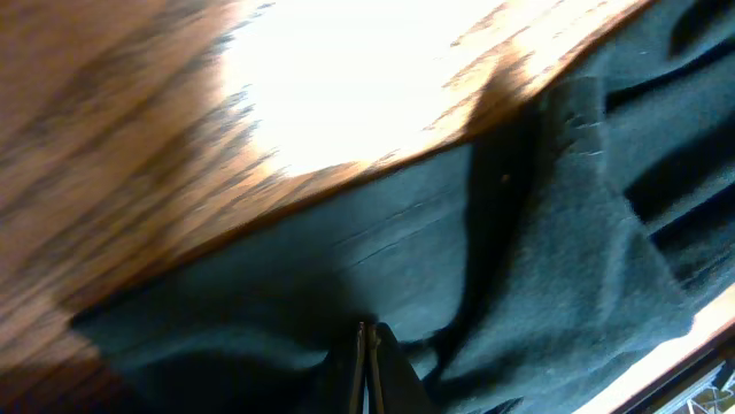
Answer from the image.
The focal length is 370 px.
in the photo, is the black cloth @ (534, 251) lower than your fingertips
No.

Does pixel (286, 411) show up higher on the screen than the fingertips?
No.

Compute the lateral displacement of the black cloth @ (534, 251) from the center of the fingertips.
Right 40 millimetres.

